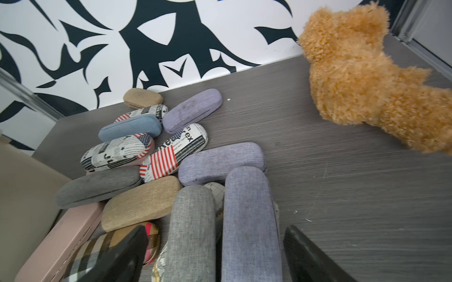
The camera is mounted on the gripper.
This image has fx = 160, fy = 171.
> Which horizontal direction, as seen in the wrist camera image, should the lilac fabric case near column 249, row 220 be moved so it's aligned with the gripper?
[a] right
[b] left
b
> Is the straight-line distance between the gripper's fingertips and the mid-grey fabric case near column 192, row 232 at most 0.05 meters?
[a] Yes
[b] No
b
